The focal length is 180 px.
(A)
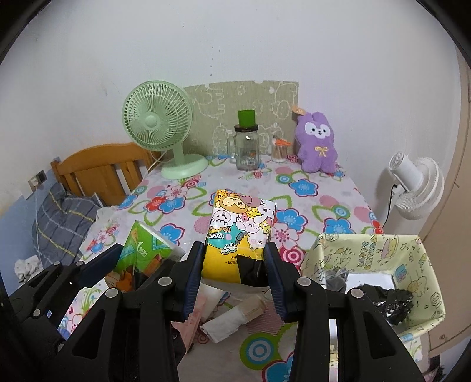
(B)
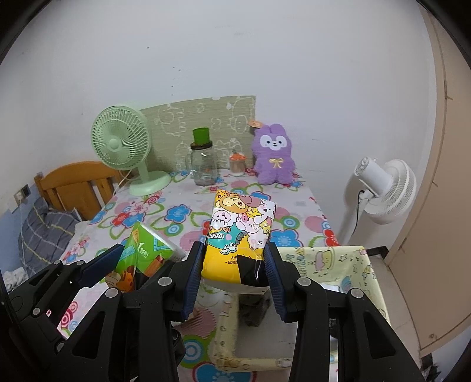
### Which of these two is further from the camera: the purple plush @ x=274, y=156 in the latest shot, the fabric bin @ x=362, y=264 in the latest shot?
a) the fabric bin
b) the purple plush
b

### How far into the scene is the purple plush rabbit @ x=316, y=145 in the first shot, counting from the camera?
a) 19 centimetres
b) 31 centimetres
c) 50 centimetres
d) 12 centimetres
c

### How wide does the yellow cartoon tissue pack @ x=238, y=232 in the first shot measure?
4 centimetres

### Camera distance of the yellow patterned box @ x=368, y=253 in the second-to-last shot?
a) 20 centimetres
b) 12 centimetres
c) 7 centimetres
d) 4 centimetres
a

